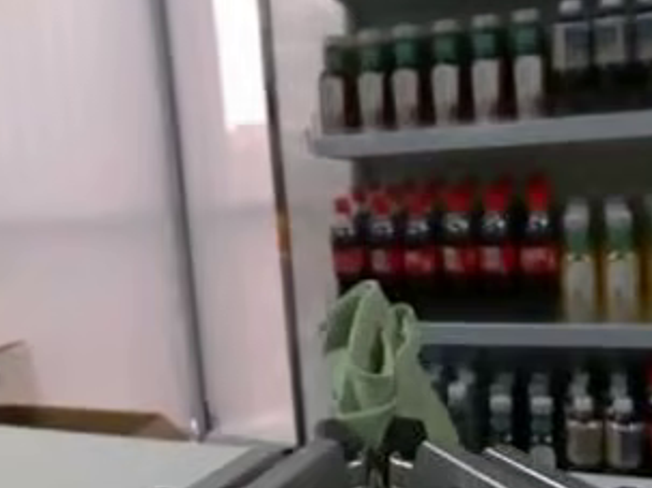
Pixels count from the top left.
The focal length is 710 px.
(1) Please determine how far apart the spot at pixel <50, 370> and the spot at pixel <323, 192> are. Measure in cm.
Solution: It comes to 132.0cm.
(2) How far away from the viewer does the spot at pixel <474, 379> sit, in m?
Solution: Maybe 1.402m.
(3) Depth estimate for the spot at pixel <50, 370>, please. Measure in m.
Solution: Close to 2.473m.
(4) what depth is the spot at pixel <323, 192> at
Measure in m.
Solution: That's 1.769m.
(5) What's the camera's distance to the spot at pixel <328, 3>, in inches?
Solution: It's about 67.2in away.
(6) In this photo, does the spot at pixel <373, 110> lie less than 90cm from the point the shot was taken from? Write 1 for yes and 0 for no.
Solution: 0
